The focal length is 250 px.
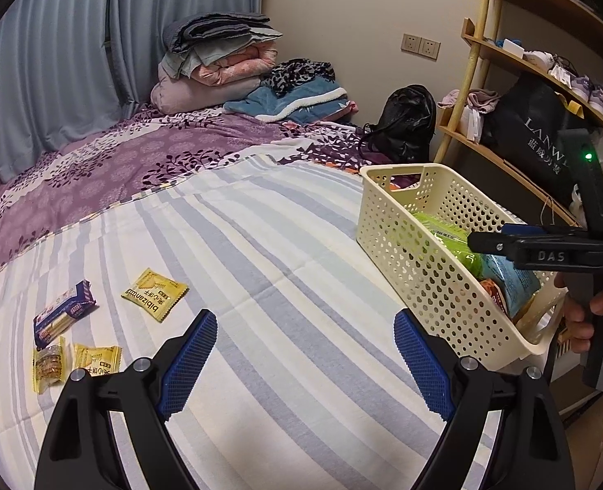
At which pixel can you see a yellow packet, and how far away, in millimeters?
[155, 294], 249 millimeters

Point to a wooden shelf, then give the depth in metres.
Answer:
(507, 169), 0.492 metres

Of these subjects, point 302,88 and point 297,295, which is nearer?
point 297,295

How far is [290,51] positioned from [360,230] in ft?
4.712

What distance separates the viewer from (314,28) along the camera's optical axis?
100.6 centimetres

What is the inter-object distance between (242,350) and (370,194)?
222 millimetres

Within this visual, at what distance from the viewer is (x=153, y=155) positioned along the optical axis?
725 millimetres

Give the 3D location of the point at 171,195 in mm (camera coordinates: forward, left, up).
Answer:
(552, 316, 120)

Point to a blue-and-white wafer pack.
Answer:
[62, 317]

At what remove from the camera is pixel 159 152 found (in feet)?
2.414

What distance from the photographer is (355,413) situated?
0.184 metres

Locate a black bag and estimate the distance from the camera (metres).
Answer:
[404,124], 0.755 metres

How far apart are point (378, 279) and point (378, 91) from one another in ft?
3.445

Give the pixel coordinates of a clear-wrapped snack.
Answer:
[48,363]

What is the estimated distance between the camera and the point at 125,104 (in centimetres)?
94.6

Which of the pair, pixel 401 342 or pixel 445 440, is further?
pixel 401 342

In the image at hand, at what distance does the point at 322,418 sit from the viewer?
181 mm

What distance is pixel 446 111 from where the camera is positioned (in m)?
0.571

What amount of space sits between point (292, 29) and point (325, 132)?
2.683 ft

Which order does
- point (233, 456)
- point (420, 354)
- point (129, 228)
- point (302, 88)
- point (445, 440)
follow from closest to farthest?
point (445, 440), point (420, 354), point (233, 456), point (129, 228), point (302, 88)

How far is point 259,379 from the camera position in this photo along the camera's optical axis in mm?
205

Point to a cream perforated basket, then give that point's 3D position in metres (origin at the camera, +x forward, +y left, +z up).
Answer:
[392, 230], at (0.268, -0.100, 0.016)

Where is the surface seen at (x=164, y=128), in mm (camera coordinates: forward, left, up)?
(896, 594, 503)
